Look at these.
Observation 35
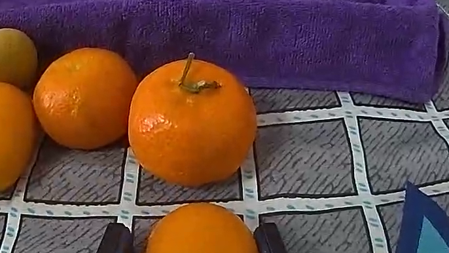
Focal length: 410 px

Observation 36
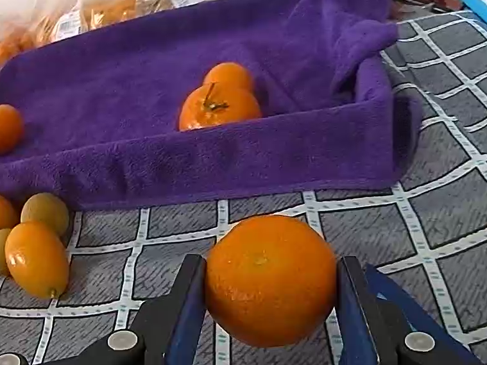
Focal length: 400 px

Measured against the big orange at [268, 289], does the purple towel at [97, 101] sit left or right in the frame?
left
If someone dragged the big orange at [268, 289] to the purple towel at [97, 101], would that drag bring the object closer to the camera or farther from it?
farther
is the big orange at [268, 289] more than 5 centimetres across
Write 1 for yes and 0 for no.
0
